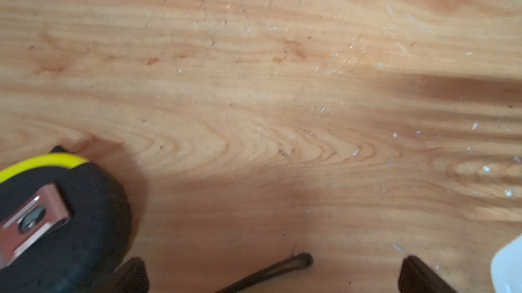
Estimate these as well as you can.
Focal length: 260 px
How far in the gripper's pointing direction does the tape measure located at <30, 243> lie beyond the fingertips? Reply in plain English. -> In the gripper's forward direction, the gap from the tips to the tape measure located at <30, 243> measures 1.5 cm.
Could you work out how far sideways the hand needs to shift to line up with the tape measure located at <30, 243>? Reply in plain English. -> The horizontal offset in the image from the tool tip to the tape measure located at <30, 243> is 10.3 cm to the left.
